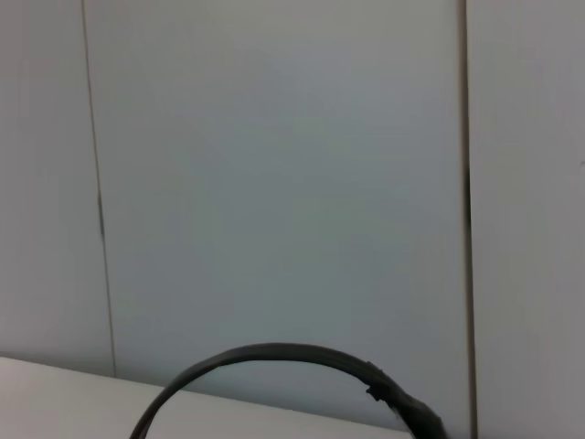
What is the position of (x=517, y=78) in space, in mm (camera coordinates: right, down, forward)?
(150, -98, 383)

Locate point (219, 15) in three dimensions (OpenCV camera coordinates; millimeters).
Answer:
(-71, -185, 501)

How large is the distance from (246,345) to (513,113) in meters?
0.308

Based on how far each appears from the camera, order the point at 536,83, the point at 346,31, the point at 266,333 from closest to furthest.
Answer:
the point at 536,83
the point at 346,31
the point at 266,333

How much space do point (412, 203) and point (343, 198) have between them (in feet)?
0.195

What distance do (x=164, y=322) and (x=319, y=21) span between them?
0.332m

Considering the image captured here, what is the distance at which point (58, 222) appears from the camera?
2.074 feet

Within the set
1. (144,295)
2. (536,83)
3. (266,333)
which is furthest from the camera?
(144,295)

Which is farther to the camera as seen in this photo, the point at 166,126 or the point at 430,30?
the point at 166,126

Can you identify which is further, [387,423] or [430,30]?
[387,423]

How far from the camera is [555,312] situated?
1.269 ft

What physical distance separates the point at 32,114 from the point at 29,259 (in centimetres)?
16.9

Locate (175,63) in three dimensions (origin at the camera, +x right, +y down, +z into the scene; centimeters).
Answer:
(-11.8, -15.0, 53.2)

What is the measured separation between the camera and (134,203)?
22.70 inches

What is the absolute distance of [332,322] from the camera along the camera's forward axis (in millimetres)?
475

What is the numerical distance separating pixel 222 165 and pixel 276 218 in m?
0.075

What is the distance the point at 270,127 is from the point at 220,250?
0.418ft

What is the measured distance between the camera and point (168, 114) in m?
0.543

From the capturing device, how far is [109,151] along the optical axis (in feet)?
1.922

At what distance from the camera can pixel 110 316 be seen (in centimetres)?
61.2

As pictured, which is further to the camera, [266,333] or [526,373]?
[266,333]

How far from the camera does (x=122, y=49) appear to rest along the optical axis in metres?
0.563

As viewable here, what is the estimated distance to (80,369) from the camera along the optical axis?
64.0 cm
